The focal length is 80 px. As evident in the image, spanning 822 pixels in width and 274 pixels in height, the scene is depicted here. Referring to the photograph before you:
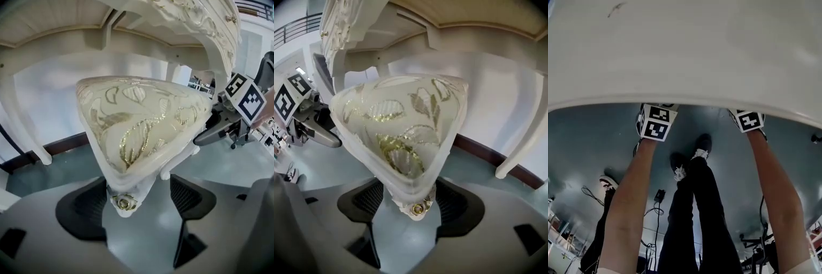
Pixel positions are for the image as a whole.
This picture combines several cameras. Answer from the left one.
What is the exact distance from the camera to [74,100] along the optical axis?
0.362 metres

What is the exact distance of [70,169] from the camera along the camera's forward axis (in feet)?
1.290

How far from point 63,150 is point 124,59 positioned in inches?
26.68

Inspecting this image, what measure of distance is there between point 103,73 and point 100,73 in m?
0.015

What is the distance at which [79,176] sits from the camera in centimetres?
37.7

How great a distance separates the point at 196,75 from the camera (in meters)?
3.401

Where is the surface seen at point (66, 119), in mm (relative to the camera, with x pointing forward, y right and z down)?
(386, -401, -100)

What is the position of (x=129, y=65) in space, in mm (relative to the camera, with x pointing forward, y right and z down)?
(390, -44, -408)

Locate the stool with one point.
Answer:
(142,127)

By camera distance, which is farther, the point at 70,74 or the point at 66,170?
the point at 66,170

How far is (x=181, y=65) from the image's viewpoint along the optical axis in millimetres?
382

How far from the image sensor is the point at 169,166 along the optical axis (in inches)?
11.88

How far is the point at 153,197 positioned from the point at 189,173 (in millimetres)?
273

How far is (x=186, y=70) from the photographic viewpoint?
600 mm

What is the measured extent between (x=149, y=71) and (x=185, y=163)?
0.664 metres

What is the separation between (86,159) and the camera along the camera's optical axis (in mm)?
460

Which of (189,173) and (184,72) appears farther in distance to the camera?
(184,72)

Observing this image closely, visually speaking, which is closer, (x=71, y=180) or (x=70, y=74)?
(x=70, y=74)
